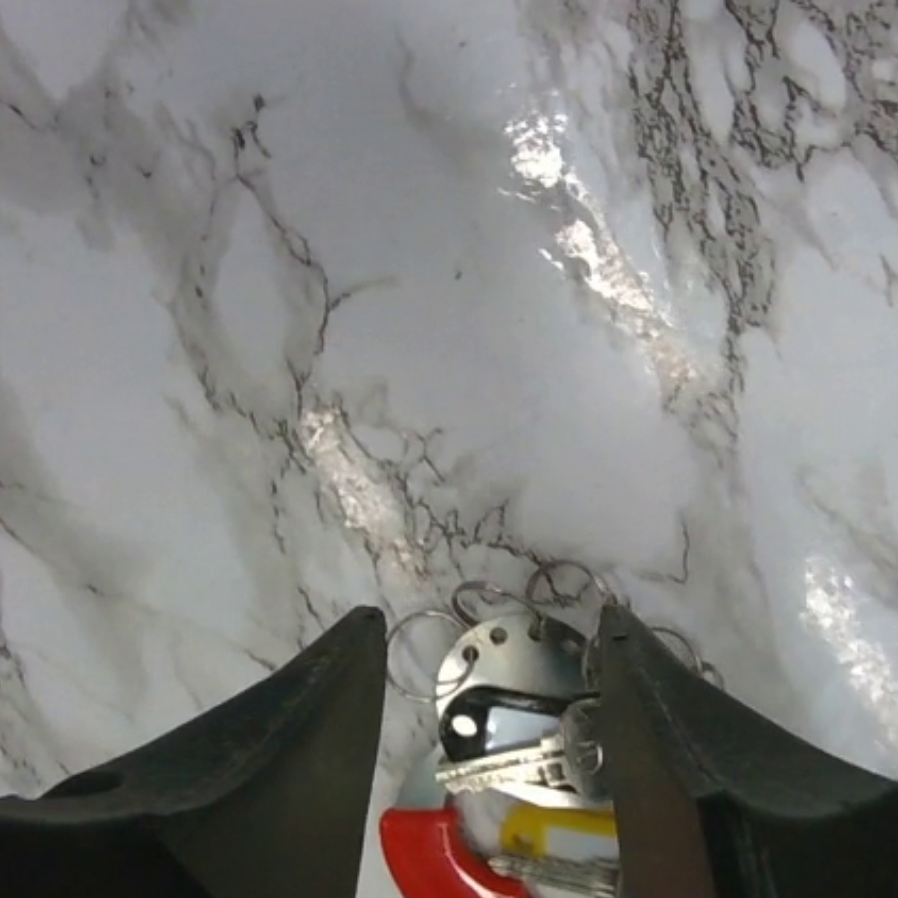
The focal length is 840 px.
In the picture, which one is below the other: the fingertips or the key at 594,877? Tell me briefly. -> In the picture, the key at 594,877 is below the fingertips.
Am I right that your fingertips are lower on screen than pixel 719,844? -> No.
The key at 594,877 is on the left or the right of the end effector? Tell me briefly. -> Right, judging by the image.
